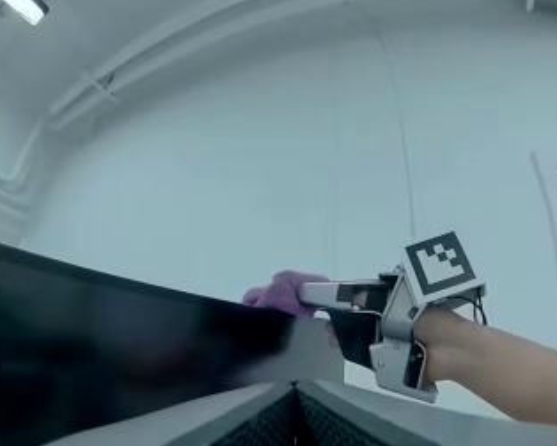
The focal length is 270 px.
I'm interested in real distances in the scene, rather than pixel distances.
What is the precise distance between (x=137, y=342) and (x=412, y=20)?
2.036 metres

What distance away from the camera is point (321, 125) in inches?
50.36

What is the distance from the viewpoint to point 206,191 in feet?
4.676

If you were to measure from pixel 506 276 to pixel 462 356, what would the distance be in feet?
2.580

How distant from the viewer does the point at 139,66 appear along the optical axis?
1806 mm

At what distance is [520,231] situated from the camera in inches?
28.72

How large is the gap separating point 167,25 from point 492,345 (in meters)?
2.096

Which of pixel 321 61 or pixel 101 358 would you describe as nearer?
pixel 101 358

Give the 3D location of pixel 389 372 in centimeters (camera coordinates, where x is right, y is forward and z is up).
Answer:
(10.2, 21.2, -13.7)

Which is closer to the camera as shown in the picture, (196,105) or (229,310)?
(229,310)

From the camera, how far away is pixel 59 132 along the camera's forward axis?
265.1cm

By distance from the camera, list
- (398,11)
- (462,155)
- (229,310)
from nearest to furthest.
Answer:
(229,310)
(462,155)
(398,11)

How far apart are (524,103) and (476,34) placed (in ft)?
1.961

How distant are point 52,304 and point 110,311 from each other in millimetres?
32

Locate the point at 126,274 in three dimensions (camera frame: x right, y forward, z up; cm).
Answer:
(-89.5, 145.5, -28.8)

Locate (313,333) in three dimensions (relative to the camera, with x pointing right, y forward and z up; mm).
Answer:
(43, 318, -139)

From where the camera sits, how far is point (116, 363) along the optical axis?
12.6cm

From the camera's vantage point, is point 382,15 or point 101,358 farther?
point 382,15

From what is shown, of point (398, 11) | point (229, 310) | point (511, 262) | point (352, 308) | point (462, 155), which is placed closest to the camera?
point (229, 310)

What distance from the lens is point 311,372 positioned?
0.298 meters

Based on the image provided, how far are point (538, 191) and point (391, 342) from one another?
1.024 metres

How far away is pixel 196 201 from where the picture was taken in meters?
1.431

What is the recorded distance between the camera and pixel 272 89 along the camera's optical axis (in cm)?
155.0
